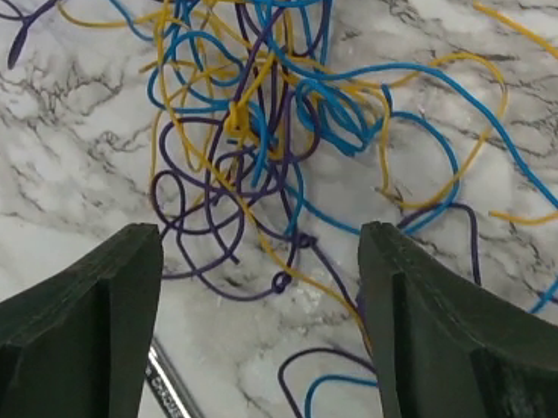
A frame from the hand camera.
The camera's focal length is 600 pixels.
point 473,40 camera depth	0.199 metres
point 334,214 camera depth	0.220 metres
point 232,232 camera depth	0.237 metres
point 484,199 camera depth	0.200 metres
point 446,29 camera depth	0.203 metres
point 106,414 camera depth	0.108 metres
